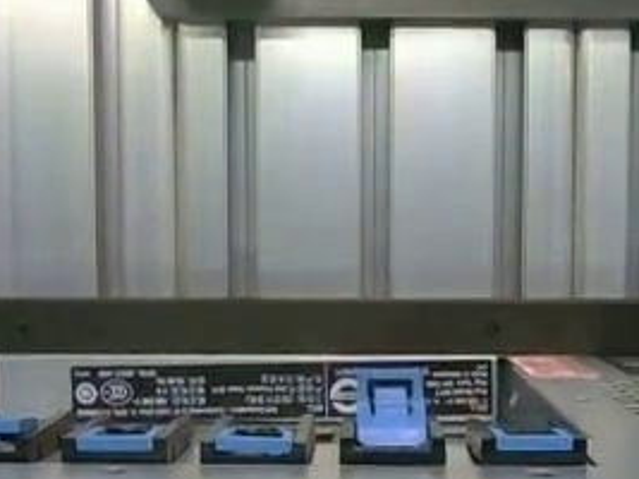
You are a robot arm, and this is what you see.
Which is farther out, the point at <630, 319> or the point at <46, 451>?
As for the point at <630, 319> and the point at <46, 451>, the farther away is the point at <630, 319>.
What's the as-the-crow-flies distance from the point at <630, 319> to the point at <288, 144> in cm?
The real-world distance between the point at <630, 319> and the point at <288, 144> is approximately 11.2 cm.
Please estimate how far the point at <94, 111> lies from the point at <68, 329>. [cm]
Measured in 3D, the distance from the point at <94, 111> to the point at <68, 329> is 6.6 cm.
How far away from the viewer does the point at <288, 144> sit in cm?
The point at <288, 144> lies at roughly 28.5 cm from the camera.
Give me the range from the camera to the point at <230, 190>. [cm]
The point at <230, 190> sits 28.5 cm from the camera.
